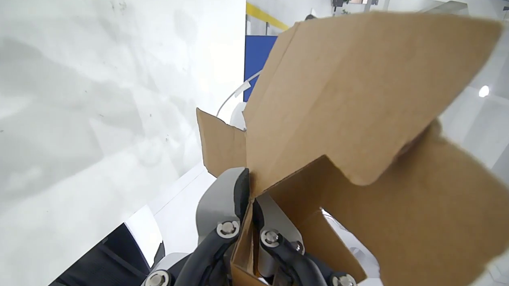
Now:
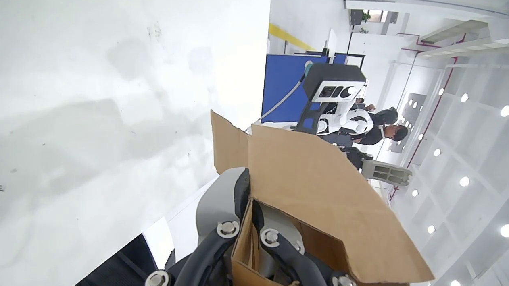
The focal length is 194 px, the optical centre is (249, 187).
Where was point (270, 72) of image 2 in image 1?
[250, 53]
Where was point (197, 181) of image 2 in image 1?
[178, 168]
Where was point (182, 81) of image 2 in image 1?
[154, 59]
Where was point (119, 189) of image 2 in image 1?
[93, 179]
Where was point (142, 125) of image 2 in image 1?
[112, 109]
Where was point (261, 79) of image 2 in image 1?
[241, 60]
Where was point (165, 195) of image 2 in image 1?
[144, 184]
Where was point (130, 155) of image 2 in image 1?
[101, 141]
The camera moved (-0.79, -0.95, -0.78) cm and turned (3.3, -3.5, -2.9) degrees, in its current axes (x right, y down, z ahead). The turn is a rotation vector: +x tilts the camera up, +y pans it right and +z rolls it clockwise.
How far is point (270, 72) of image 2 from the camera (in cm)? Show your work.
Same point in image 1: (250, 53)
Lens distortion: small
With the camera's turn undone = (250, 53) rotated by (-3.3, 3.5, 2.9) degrees = (268, 69)
Shift in y = 69 - 72 = -3 px, too small to triangulate
Estimated depth ~ 106.3 cm
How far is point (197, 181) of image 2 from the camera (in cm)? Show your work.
Same point in image 1: (178, 168)
Lens distortion: small
With the camera's turn undone = (178, 168) rotated by (-3.3, 3.5, 2.9) degrees = (192, 176)
Shift in x = 192 - 197 = -5 px, too small to triangulate
Estimated depth ~ 42.5 cm
